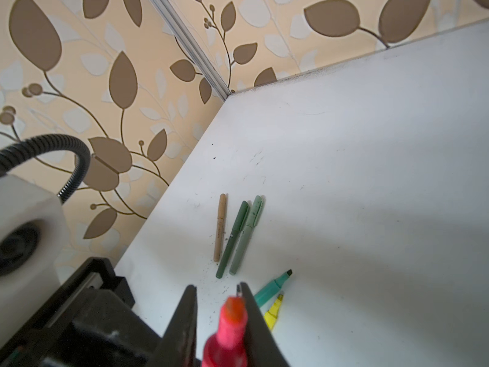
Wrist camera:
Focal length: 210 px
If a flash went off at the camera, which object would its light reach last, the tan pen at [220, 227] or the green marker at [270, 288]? The tan pen.
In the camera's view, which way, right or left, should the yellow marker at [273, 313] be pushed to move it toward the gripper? Left.
